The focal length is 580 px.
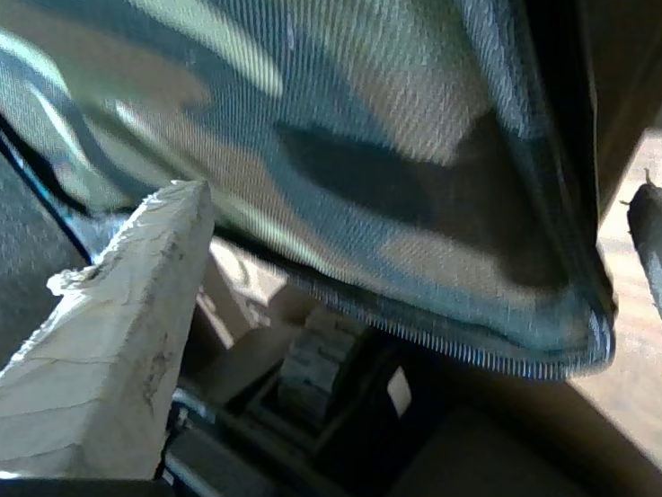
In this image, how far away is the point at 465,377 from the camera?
1.593 ft

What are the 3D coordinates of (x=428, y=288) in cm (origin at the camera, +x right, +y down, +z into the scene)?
(2.7, 1.1, 15.8)

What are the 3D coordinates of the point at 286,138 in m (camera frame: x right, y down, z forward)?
(-0.010, -0.025, 0.133)

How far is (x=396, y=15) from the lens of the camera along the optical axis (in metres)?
0.080

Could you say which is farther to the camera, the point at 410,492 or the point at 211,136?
the point at 410,492

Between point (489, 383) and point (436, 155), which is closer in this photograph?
point (436, 155)

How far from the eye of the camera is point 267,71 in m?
0.114

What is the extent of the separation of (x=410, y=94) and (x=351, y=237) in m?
0.069

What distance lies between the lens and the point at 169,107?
16.6cm

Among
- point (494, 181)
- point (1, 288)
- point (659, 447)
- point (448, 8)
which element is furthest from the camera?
point (1, 288)

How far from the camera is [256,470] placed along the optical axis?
15.84 inches

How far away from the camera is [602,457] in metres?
0.459

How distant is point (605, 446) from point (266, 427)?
27.1 centimetres

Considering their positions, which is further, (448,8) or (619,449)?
(619,449)

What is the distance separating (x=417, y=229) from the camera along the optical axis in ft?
0.439

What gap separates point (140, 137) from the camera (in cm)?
20.3

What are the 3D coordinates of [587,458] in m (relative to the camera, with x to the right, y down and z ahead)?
(0.214, 0.176, 0.468)

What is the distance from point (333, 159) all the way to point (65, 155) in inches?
8.09

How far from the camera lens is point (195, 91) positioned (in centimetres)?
14.6

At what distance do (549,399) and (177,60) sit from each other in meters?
0.411

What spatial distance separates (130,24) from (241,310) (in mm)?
727

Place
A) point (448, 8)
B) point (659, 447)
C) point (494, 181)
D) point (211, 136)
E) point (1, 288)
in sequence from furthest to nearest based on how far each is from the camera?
point (1, 288) > point (659, 447) > point (211, 136) > point (494, 181) > point (448, 8)

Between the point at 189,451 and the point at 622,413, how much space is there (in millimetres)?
315
